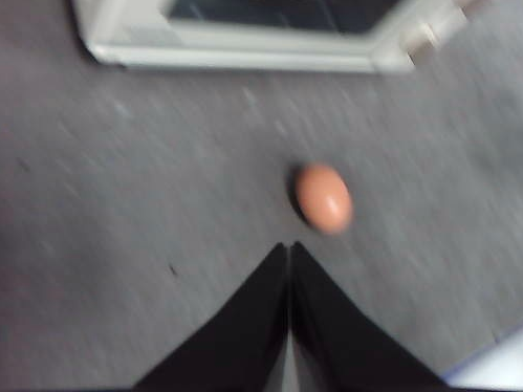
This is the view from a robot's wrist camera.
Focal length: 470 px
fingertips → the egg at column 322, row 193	0.271 meters
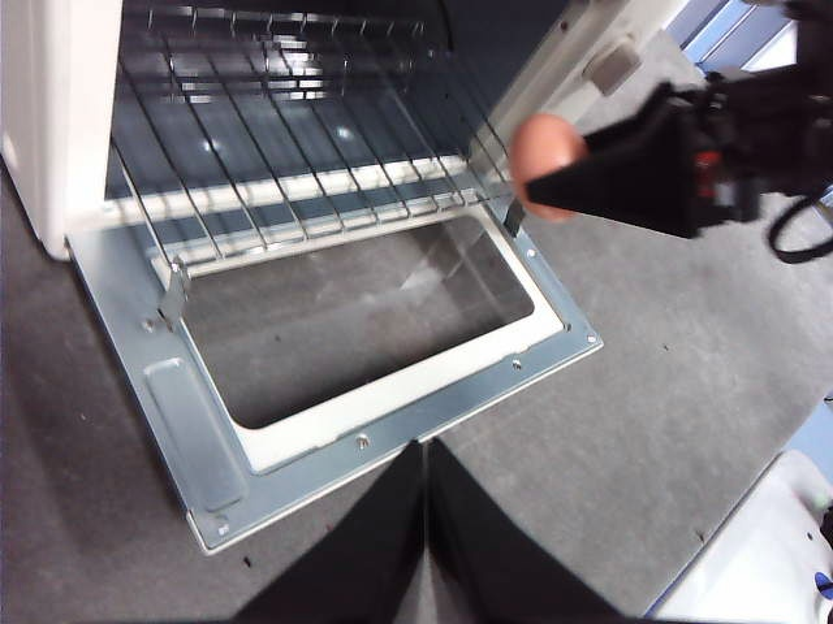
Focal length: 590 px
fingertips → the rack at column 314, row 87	0.391 meters
